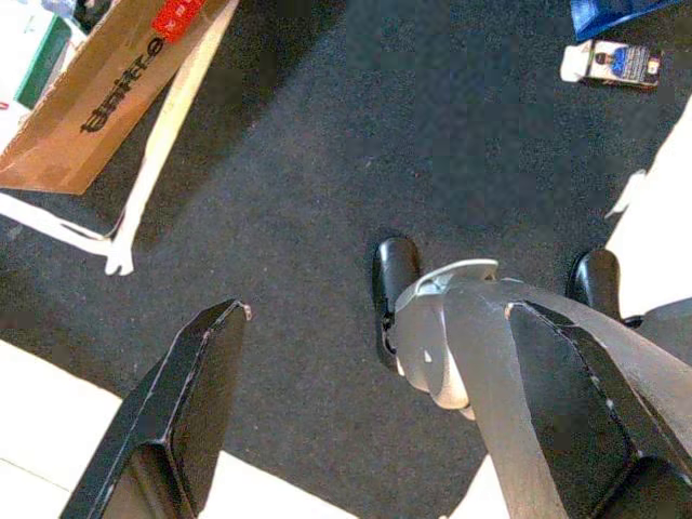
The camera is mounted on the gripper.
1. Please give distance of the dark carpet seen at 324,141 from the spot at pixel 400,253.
About 18.9 cm apart.
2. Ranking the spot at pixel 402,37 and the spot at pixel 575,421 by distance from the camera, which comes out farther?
That's the spot at pixel 402,37.
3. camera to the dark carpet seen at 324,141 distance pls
Somewhere near 61.2 cm.
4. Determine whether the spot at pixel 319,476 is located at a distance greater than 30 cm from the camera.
Yes
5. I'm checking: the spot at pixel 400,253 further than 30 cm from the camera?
Yes
